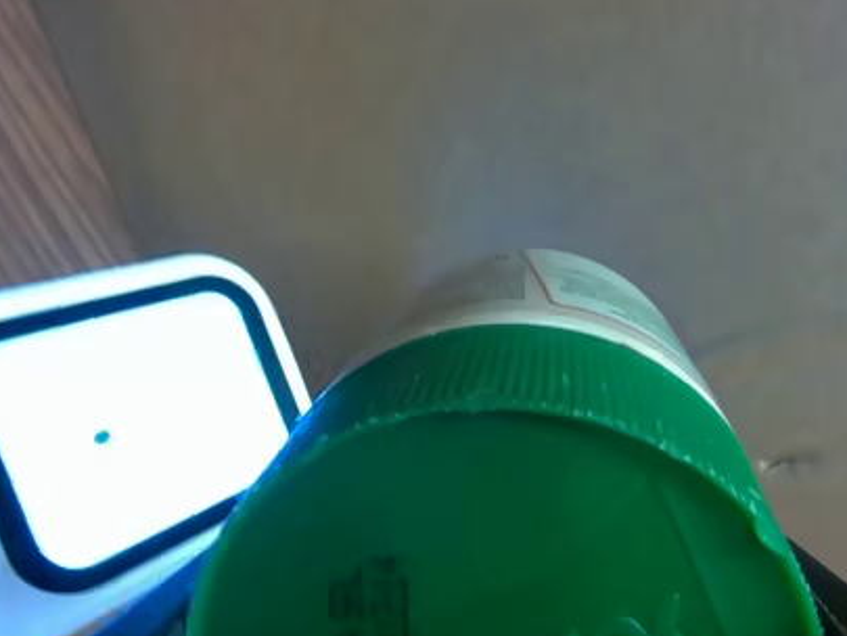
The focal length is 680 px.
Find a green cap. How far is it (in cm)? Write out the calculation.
Location: (502, 540)
Opposite edges: (234, 513), (767, 510)
Size in pixels = √((767 - 234)² + (513 - 510)²) = 533 px
Actual size ≈ 5.0 cm
Distance from the camera = focal length · actual size / size in pixels = 680 · 5.0 / 533 = 6.4 cm
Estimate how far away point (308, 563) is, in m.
0.06
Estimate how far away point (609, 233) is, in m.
0.24
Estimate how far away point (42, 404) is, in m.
0.17
